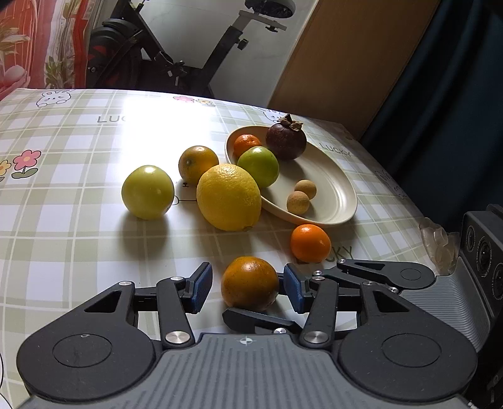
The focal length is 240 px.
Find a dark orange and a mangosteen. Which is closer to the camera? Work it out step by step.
Dark orange: at (248, 279), depth ≈ 15.2 cm
Mangosteen: at (285, 140), depth ≈ 31.3 cm
Depths: 15.2 < 31.3
Closer: dark orange
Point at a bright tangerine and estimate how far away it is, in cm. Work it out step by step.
Pixel: (310, 242)
Edge pixels: (310, 224), (310, 262)
Size in the image = 262 - 224 = 38 px
True size ≈ 3.7 cm
Distance = focal length · true size / size in the image = 240 · 3.7 / 38 = 23.4 cm
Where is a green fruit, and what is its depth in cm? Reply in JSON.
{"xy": [259, 166], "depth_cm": 25.2}
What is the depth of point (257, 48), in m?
1.06
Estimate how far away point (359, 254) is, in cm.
27.3
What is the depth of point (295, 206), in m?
0.26
